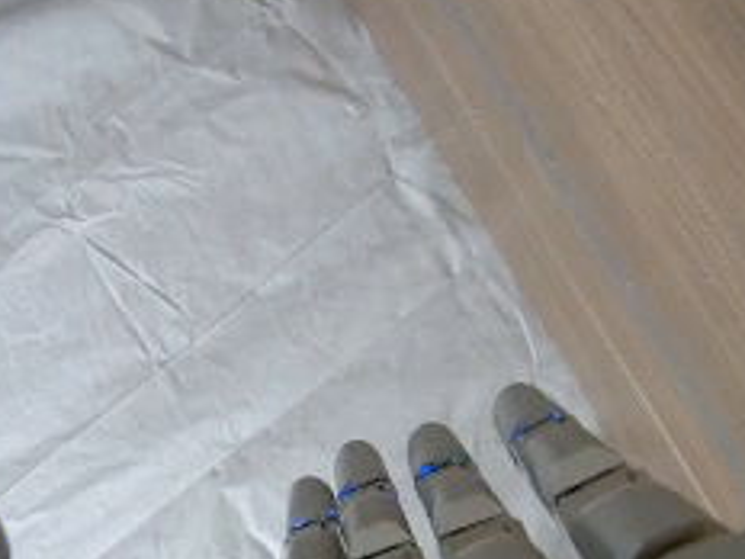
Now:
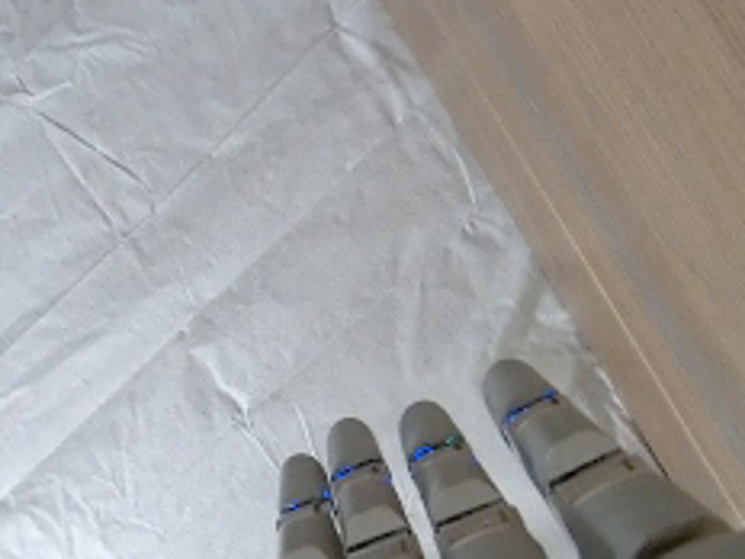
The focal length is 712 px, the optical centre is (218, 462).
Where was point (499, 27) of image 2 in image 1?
[590, 197]
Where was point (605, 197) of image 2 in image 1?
[715, 391]
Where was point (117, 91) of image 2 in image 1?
[165, 223]
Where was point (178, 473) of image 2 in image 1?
out of view
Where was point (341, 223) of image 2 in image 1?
[391, 371]
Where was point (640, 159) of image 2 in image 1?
out of view
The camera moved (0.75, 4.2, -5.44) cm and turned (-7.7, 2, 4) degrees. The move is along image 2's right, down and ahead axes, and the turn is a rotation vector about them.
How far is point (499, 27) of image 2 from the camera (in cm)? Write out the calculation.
Match in image 1: (590, 197)
Lens distortion: small, but non-square pixels can throw off triangulation
Estimated depth ≈ 40.4 cm
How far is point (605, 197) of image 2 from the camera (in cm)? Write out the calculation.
Match in image 1: (715, 391)
Lens distortion: small, but non-square pixels can throw off triangulation
Estimated depth ≈ 39.8 cm
